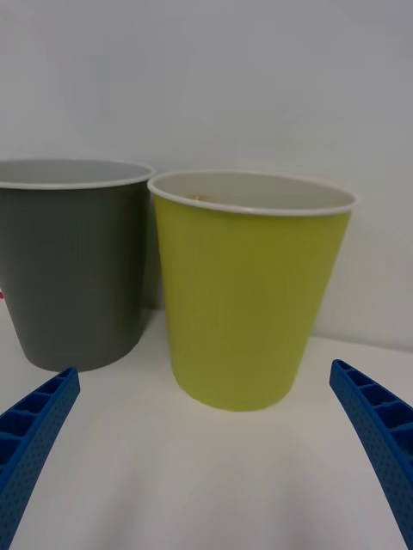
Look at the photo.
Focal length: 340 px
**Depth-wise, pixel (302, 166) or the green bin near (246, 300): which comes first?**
the green bin near (246, 300)

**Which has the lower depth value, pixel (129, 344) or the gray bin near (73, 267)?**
the gray bin near (73, 267)

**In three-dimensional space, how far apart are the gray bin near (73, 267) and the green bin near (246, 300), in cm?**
17.7 centimetres

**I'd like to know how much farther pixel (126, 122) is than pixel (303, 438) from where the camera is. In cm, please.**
9.4 centimetres

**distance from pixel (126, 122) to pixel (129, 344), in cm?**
29.0 centimetres

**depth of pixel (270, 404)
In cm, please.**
37.9 centimetres

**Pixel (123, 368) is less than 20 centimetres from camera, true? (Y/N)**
N

